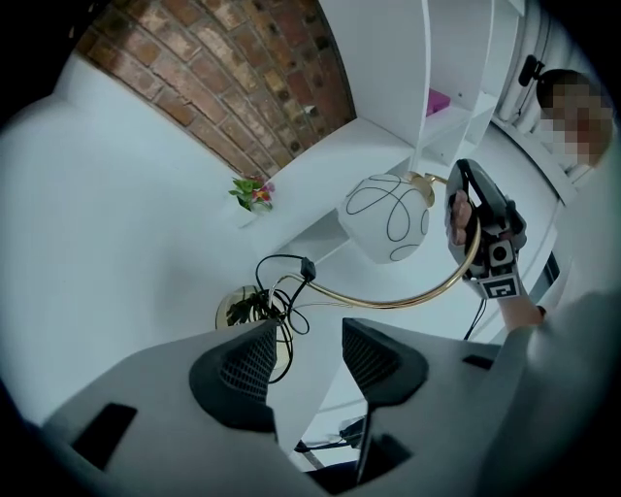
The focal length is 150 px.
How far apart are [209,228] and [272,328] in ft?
0.923

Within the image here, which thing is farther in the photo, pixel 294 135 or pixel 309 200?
pixel 294 135

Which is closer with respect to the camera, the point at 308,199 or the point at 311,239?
the point at 308,199

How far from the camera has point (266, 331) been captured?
3.50 inches

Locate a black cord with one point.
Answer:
[308,269]

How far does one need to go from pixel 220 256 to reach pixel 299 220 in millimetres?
196

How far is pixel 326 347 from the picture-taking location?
542mm

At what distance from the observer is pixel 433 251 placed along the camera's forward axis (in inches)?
22.93

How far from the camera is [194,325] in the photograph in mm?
156

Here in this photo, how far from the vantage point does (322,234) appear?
61.0cm

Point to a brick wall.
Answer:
(244, 88)

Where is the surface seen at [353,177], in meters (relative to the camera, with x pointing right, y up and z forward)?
(0.101, 0.168, 0.327)

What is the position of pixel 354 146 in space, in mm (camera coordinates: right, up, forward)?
(117, 276, 346)

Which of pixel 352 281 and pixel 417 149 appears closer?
pixel 417 149

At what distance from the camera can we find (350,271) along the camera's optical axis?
0.689 meters

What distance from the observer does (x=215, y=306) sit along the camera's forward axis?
0.672 ft

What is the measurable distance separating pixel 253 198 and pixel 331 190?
18.7 centimetres

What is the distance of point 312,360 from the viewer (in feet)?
1.688

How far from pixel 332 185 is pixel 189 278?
35.0cm
